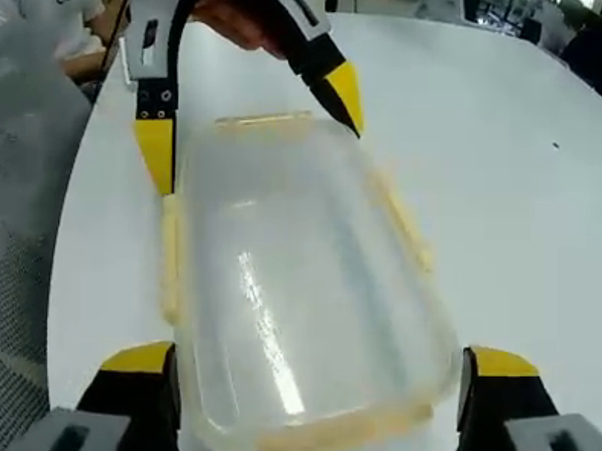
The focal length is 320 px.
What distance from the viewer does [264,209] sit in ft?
0.661

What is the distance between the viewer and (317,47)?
0.550 ft

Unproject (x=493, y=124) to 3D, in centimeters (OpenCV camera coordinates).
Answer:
(25.2, -12.7, 35.1)

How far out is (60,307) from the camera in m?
0.177

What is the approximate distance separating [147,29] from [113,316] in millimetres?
176

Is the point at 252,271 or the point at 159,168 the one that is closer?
the point at 159,168

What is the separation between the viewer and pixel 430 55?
0.473m

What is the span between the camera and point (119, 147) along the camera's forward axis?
27.9 centimetres

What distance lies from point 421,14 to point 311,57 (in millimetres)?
1747

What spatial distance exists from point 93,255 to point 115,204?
0.049 m

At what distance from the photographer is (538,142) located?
34.0 cm

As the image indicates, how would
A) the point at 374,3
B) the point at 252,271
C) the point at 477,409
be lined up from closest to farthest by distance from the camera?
the point at 477,409 → the point at 252,271 → the point at 374,3

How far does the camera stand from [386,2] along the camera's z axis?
3.299 metres

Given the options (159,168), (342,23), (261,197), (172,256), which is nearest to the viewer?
(172,256)

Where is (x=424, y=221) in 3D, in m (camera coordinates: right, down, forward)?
(0.100, -0.002, 0.247)

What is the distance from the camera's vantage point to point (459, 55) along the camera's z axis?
0.500 metres

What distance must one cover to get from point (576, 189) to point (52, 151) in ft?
1.986

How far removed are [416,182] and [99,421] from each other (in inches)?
11.01

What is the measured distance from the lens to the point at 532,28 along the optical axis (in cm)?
234.7

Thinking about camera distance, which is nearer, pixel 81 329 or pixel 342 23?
pixel 81 329

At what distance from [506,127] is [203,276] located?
0.407 meters

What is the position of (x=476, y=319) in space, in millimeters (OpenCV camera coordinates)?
(121, 69, 196)

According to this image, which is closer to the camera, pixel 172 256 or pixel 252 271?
pixel 172 256
